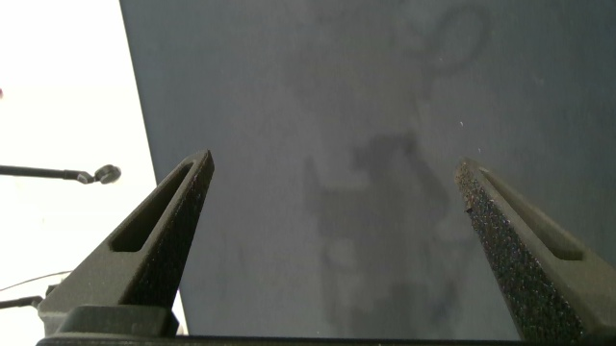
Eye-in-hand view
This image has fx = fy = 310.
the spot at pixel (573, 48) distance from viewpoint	250 mm
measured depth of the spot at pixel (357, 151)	299 mm
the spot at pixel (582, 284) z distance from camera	72 mm
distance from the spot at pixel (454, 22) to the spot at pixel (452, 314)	268 mm
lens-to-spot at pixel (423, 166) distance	287 mm
